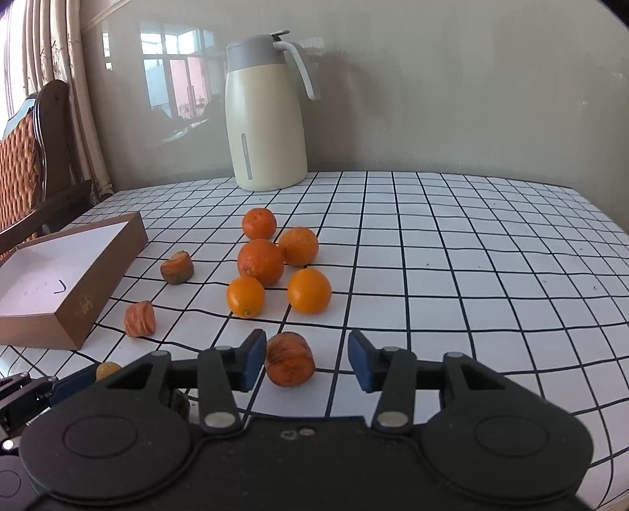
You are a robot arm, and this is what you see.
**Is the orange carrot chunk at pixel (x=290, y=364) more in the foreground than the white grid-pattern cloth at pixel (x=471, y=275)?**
yep

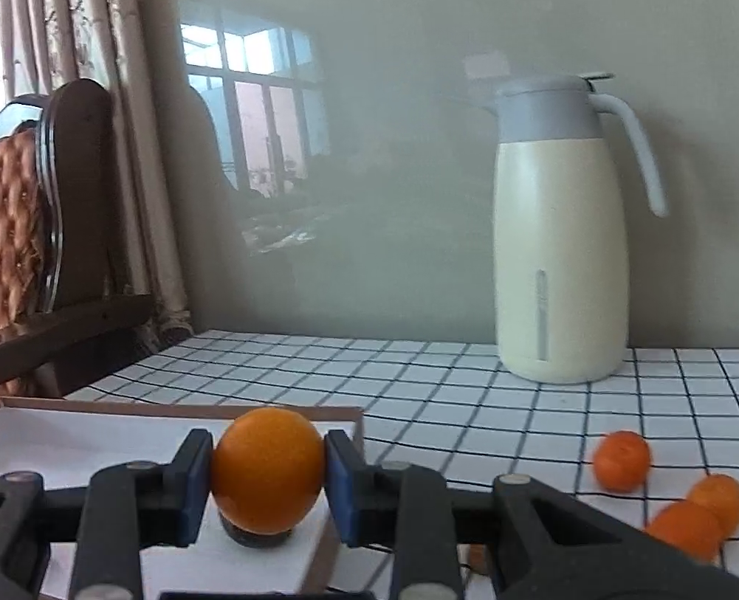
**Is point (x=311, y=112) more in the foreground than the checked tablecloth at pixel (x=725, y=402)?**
nope

